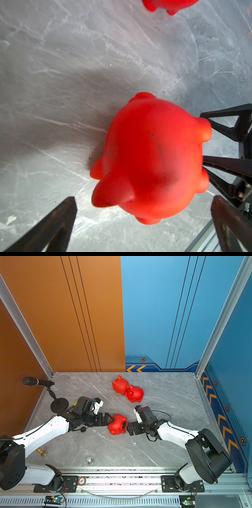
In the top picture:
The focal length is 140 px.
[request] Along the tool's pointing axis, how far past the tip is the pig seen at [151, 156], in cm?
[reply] About 1.7 centimetres along the axis.
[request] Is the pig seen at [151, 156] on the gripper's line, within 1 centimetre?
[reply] No.
